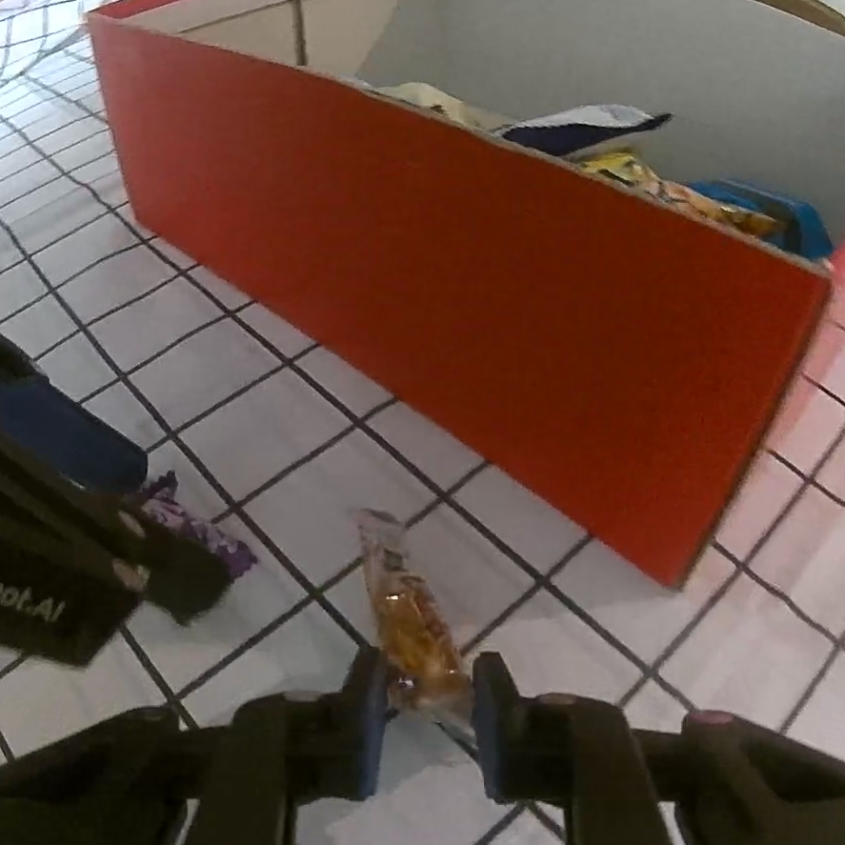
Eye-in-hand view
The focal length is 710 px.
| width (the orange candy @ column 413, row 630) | 0.014 meters |
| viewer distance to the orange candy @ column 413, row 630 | 0.148 meters |
